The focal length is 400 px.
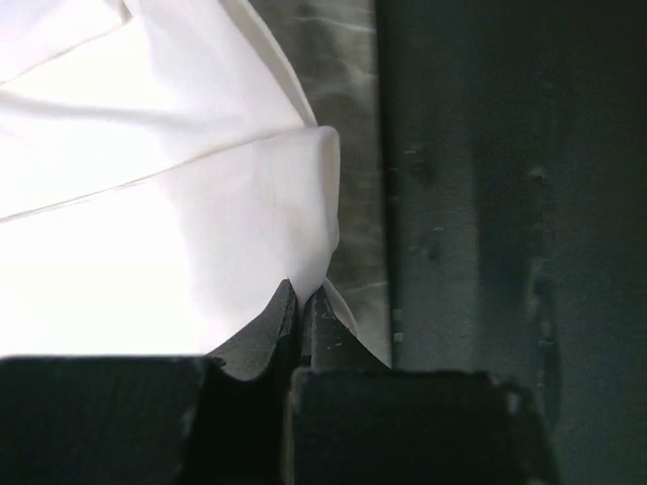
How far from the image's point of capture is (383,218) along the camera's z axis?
0.176 meters

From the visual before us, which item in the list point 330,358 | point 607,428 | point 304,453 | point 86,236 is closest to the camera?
point 304,453

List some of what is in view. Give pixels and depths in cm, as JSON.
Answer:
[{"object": "dark rail", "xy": [485, 202], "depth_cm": 16.3}]

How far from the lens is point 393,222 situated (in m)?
0.175

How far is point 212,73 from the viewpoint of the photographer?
0.560 feet

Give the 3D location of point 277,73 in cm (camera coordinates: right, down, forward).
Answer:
(-1.9, -7.2, 16.5)

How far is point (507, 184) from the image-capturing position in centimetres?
15.9

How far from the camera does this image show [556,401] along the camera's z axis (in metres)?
0.172

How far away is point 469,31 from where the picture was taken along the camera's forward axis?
0.153 m

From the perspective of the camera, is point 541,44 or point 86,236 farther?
point 86,236

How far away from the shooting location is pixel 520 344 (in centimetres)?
17.1

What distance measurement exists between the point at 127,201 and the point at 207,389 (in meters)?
0.181

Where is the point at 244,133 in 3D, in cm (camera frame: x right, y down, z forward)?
(-3.4, -4.9, 17.3)

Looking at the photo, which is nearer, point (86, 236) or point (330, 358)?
point (330, 358)

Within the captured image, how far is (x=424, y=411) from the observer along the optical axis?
0.031m

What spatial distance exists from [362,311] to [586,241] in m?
0.097

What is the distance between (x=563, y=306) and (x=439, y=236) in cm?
5.9

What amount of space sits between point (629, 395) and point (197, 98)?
22.5 centimetres
